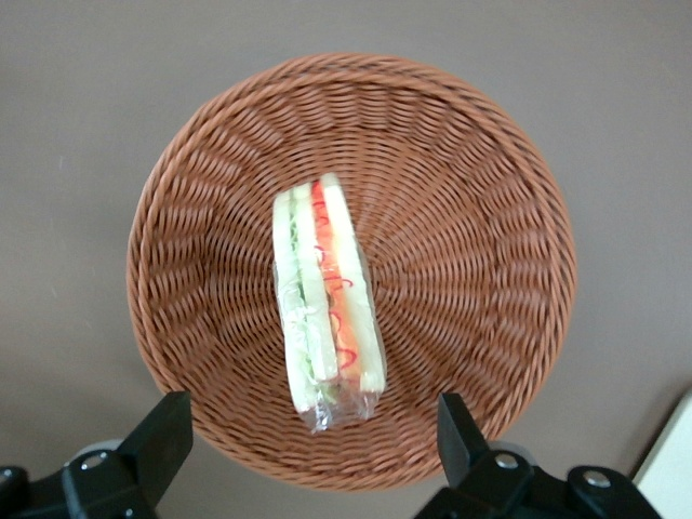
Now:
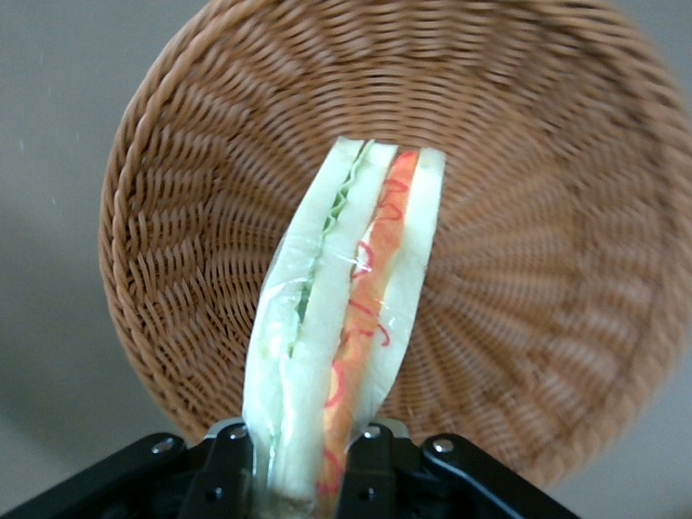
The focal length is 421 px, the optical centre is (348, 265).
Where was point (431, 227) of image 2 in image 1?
[354, 247]
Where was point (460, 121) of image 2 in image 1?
[365, 163]
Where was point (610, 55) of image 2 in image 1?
[438, 94]
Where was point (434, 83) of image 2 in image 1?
[336, 144]
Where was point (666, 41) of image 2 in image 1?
[485, 62]
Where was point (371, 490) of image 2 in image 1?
on the gripper
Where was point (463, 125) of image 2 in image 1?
[368, 165]
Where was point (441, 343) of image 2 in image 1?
[415, 327]
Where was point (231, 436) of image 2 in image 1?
on the gripper
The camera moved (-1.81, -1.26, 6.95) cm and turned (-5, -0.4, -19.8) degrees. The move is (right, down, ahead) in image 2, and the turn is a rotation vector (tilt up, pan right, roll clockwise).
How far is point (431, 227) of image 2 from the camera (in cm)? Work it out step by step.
In image 1: (354, 247)
Lens distortion: small
Without the rotation = (354, 247) rotated by (5, 0.4, 19.8) degrees = (369, 214)
Disparity in x = 369 - 431 = -62 px
Pixels from centre = 369 - 348 = 21 px
Depth = (focal length × move right - pixels from centre × move ahead) / disparity = (421 × (-1.81) - 21 × 6.95) / (-62) = (-762.01 - 145.95) / (-62) = -907.96 / (-62) = 14.6 cm
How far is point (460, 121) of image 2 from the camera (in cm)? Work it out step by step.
In image 1: (365, 163)
Lens distortion: small
Without the rotation = (365, 163) rotated by (5, 0.4, 19.8) degrees = (409, 137)
Disparity in x = 409 - 460 = -51 px
Pixels from centre = 409 - 348 = 61 px
Depth = (focal length × move right - pixels from centre × move ahead) / disparity = (421 × (-1.81) - 61 × 6.95) / (-51) = (-762.01 - 423.95) / (-51) = -1185.96 / (-51) = 23.3 cm
